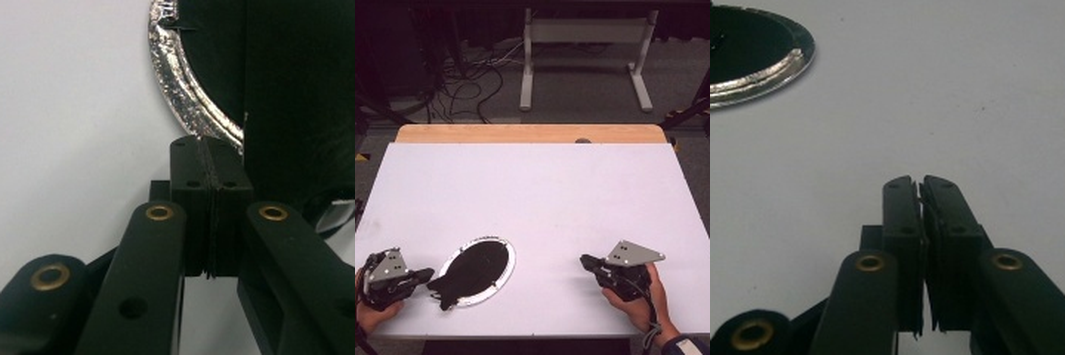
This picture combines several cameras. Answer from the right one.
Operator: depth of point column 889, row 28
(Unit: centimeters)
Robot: I'd say 26.4 cm.
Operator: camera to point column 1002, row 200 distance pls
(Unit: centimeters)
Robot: That's 16.4 cm.
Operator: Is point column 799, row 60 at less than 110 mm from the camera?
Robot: nope
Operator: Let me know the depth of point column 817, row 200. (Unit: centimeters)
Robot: Its depth is about 16.3 cm.
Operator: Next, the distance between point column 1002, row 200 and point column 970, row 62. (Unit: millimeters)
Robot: Close to 113 mm.
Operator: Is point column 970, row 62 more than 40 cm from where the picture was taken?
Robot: nope
